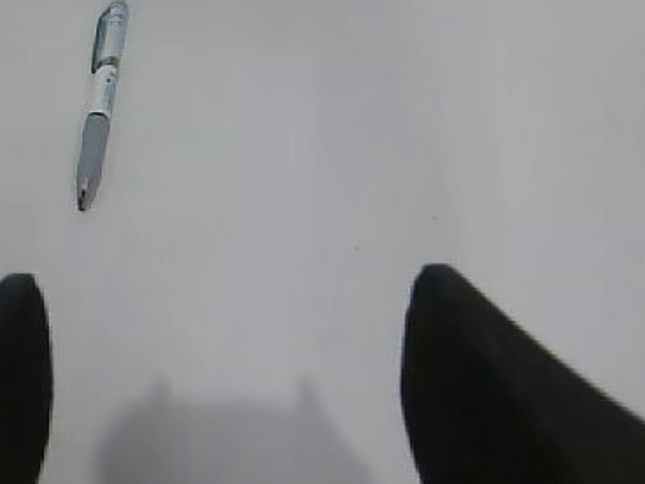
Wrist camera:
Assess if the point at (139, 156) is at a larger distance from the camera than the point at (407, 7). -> No.
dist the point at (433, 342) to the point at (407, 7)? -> 38.8 cm.
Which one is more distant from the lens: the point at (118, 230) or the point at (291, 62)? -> The point at (291, 62).
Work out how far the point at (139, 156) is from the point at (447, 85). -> 16.1 cm.
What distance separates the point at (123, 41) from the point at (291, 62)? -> 9.2 cm.
